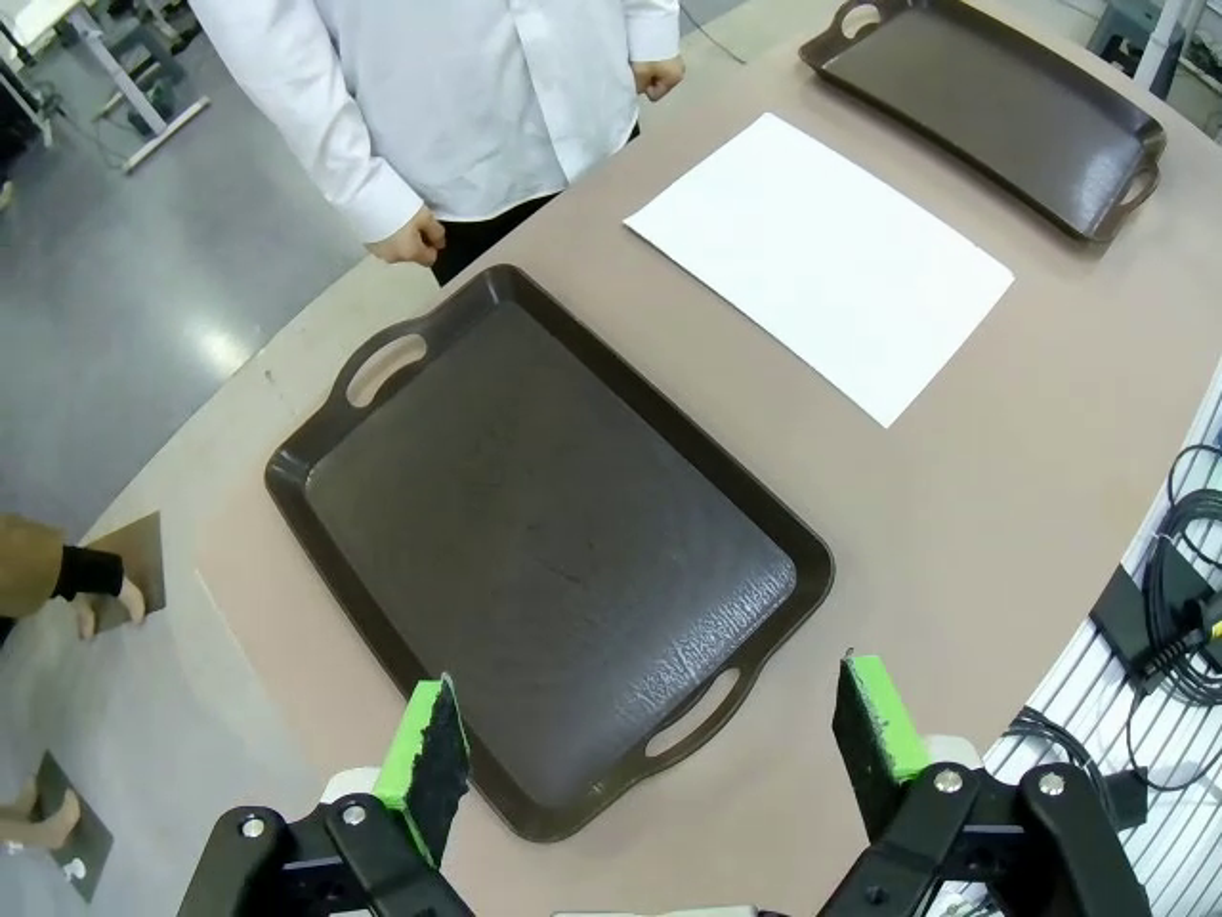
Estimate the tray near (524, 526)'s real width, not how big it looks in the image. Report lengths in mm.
291 mm or so.
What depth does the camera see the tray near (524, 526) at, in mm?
The depth is 520 mm.
